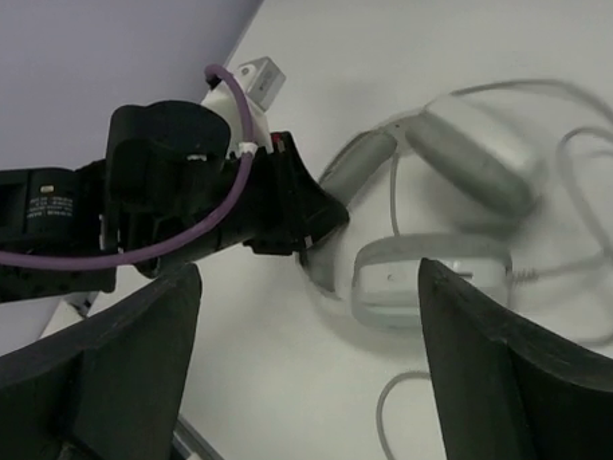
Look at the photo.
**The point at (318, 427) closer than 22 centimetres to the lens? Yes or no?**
no

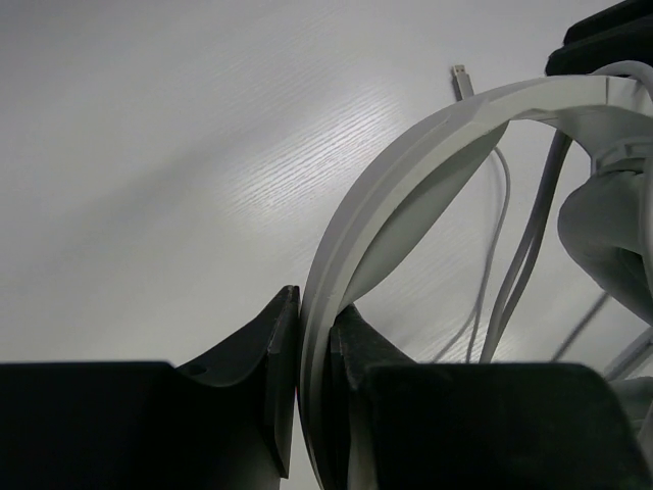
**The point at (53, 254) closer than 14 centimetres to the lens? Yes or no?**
no

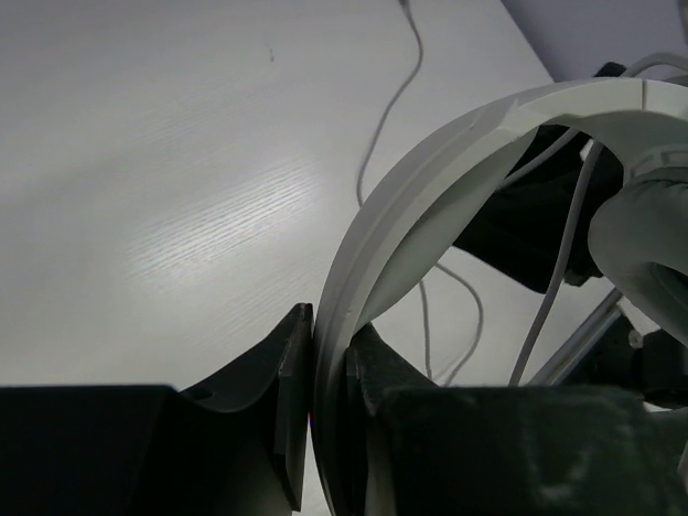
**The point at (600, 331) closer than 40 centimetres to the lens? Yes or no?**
no

